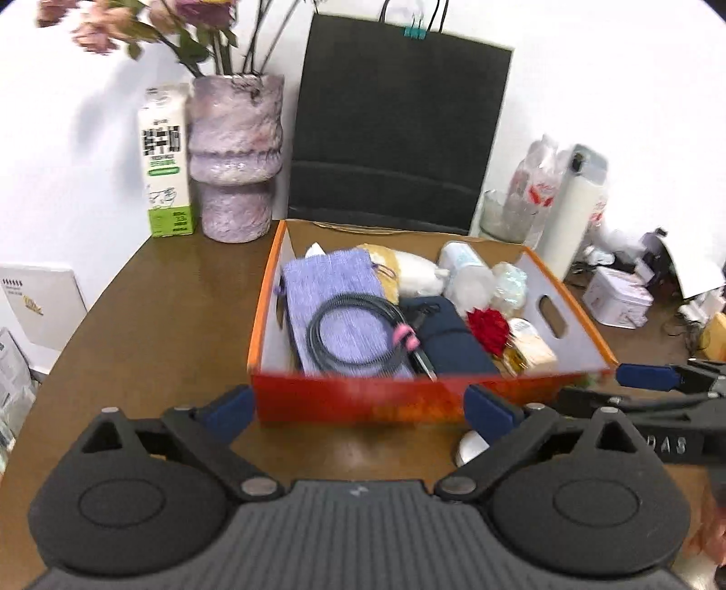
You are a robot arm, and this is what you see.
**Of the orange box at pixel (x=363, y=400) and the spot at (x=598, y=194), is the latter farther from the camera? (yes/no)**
Yes.

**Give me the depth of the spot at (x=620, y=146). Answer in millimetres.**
~455 millimeters.

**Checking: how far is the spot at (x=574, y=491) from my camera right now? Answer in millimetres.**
~50 millimeters.

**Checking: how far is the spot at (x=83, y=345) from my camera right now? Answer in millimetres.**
~273 millimeters.

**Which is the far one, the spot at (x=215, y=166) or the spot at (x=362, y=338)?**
The spot at (x=215, y=166).

